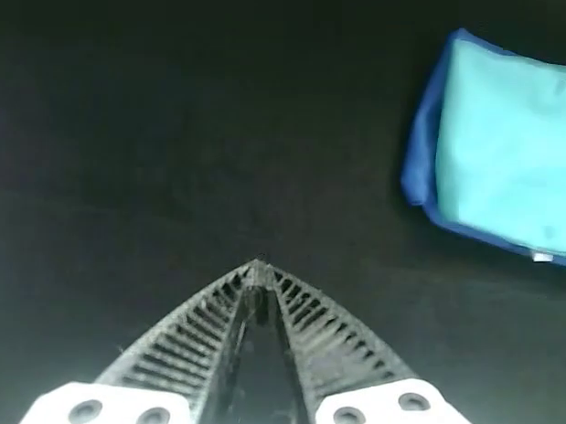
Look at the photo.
1. For this image, determine the depth of the blue shirt at (420, 166). Tell me briefly.
In camera coordinates, the blue shirt at (420, 166) has a depth of 31.4 cm.
2. For this image, determine the depth of the turquoise shirt at (507, 166). Tell me briefly.
In camera coordinates, the turquoise shirt at (507, 166) has a depth of 29.4 cm.
3. For this image, determine the depth of the point at (19, 161). Tell me briefly.
In camera coordinates, the point at (19, 161) has a depth of 34.8 cm.
